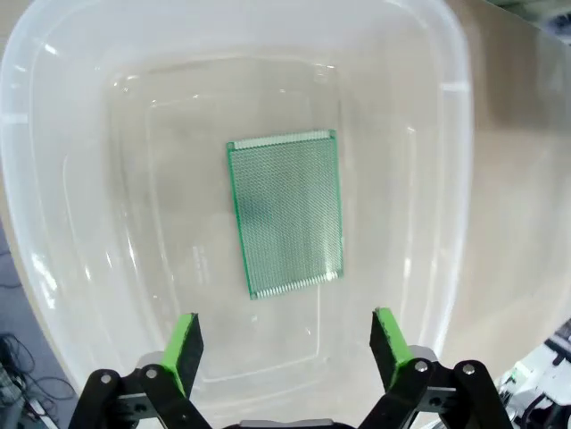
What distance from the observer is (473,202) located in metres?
0.296

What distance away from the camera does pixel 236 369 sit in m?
0.267

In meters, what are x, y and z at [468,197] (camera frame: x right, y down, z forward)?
(0.187, -0.022, 0.292)

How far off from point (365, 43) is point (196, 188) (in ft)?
0.541

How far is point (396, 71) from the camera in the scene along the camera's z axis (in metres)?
0.229

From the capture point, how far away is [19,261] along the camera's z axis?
184 mm

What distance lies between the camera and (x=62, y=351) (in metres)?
0.210

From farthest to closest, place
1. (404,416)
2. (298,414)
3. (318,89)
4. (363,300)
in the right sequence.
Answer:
(298,414)
(363,300)
(318,89)
(404,416)

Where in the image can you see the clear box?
[446, 179]

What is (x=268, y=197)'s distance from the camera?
0.228 m

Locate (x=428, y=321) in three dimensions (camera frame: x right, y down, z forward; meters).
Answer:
(0.161, 0.114, 0.325)

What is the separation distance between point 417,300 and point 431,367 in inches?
9.35

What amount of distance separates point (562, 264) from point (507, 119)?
360mm

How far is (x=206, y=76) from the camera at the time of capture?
7.53 inches

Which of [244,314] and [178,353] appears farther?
[244,314]

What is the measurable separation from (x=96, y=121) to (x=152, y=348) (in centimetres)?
17.8

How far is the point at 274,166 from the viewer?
22.2 centimetres

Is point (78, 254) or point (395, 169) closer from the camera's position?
point (78, 254)
